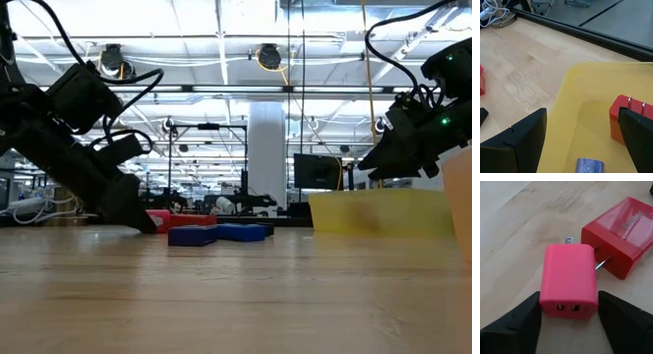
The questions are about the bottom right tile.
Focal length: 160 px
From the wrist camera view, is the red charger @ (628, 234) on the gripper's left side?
no
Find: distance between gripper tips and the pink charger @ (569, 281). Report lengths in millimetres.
I'd put it at 24 millimetres.
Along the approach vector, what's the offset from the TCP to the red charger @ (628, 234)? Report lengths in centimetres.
1.7 centimetres along the approach axis.
